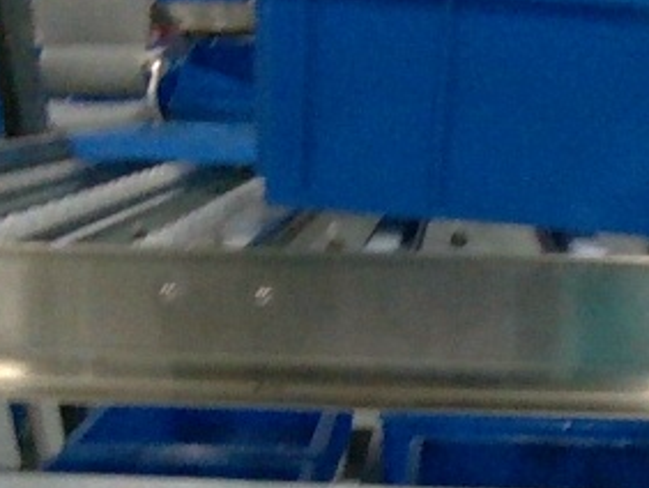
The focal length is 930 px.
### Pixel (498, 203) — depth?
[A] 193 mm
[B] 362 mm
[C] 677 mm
[C] 677 mm

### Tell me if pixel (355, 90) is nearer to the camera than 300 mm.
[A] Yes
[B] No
[B] No

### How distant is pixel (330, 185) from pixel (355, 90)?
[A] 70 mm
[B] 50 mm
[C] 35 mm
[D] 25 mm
[A] 70 mm

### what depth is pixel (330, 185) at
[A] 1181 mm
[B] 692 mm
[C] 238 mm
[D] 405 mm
[B] 692 mm

